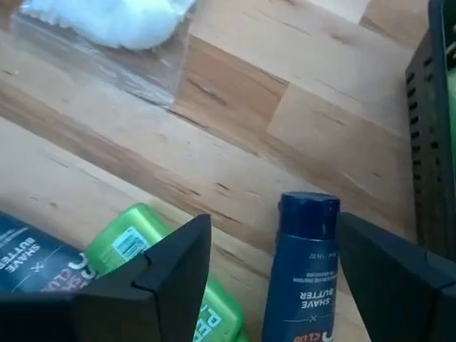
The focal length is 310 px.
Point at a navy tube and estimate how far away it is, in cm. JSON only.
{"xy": [305, 266], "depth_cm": 13.9}
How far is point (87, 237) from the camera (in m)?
0.17
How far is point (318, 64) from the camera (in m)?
0.17
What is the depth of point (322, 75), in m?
0.17
